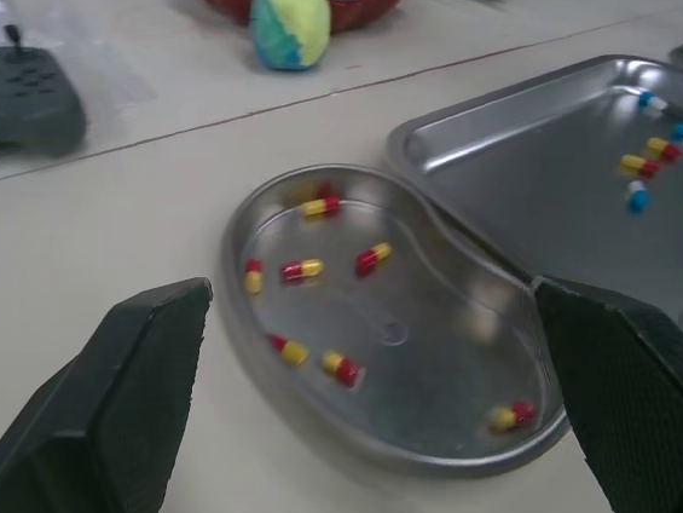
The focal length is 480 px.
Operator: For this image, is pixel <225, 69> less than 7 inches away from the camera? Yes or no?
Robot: No.
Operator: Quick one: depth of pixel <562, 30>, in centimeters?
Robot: That's 50.8 centimeters.
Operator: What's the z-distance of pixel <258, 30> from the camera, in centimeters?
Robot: I'd estimate 37.0 centimeters.
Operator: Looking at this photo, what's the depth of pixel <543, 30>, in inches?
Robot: That's 19.9 inches.
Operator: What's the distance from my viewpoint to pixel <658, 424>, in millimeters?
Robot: It's about 65 millimeters away.
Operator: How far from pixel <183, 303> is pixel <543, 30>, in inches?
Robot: 21.5 inches or so.
